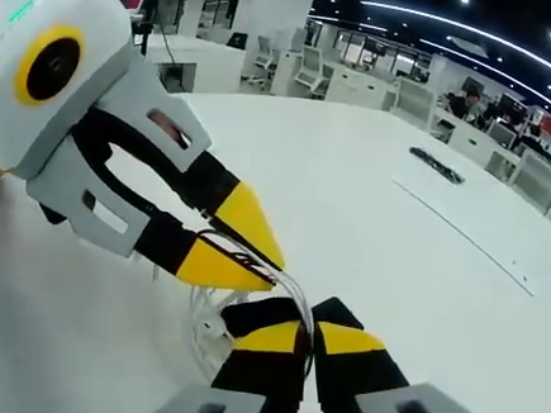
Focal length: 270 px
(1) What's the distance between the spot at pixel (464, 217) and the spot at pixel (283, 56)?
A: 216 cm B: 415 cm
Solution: B: 415 cm
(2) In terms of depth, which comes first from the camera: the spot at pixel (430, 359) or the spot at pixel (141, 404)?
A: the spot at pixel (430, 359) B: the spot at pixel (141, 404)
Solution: B: the spot at pixel (141, 404)
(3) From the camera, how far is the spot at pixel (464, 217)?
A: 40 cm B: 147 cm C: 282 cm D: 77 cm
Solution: A: 40 cm
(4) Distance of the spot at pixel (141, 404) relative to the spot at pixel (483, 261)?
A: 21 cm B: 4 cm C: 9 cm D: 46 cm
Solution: D: 46 cm
